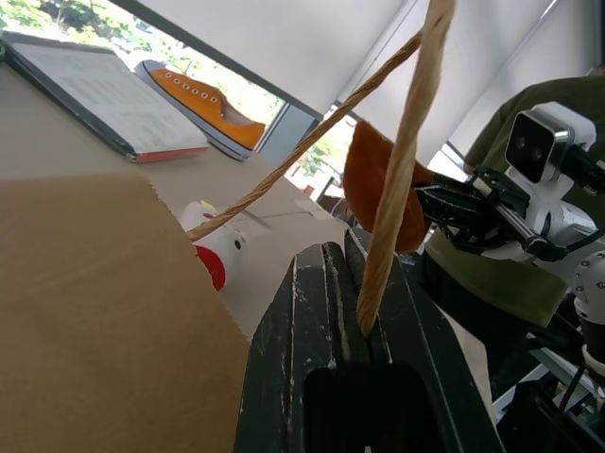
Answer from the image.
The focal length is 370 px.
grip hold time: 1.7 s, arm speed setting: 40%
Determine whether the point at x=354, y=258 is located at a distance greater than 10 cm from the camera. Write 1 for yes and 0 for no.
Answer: 0
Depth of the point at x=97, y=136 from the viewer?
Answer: approximately 44.5 cm
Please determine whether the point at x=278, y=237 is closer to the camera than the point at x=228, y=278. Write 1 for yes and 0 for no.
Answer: 0
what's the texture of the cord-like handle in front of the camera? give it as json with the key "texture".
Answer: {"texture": "twisted"}
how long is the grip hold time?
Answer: 1.7 s
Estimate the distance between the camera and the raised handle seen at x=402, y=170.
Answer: approximately 5.7 cm
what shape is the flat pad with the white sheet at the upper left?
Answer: rectangular
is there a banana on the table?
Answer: no, none in view
